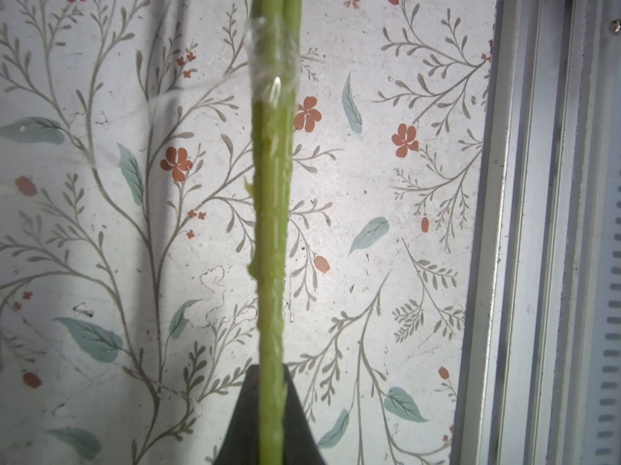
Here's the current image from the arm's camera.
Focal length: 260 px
**How far is pixel column 28, row 79 from where the picture was taken? [mm] Number only.**
100

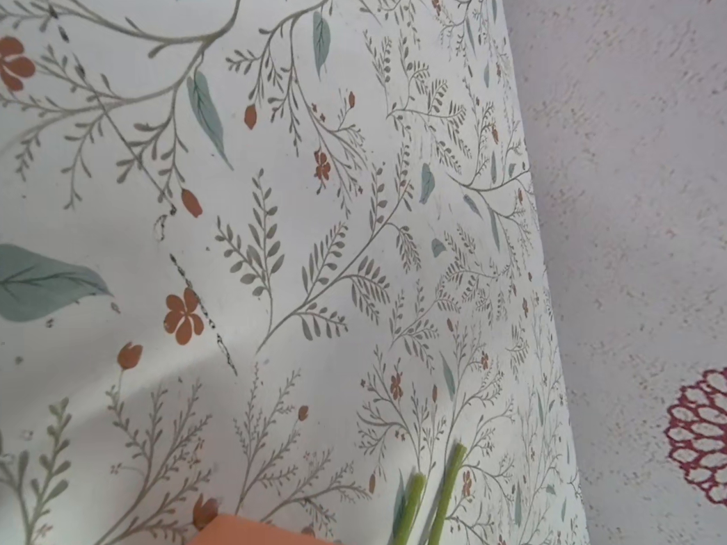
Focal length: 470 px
**How far is pixel column 187, row 54 from where the picture was taken? [mm] Number only.**
156

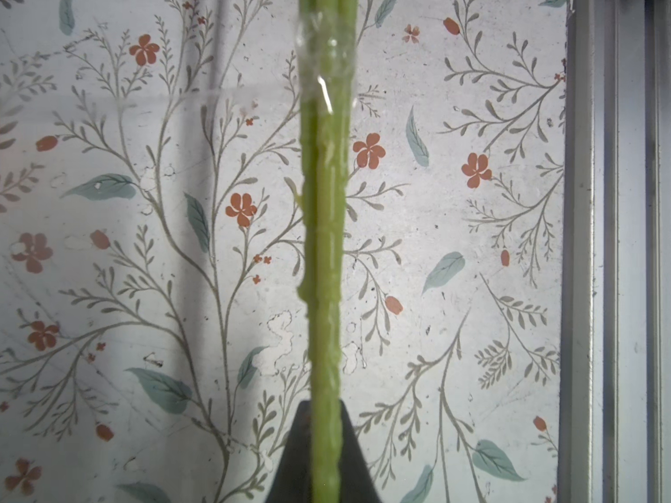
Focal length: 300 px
**How far is pixel column 477, row 251 from where the picture was taken? [mm] Number only.**
166

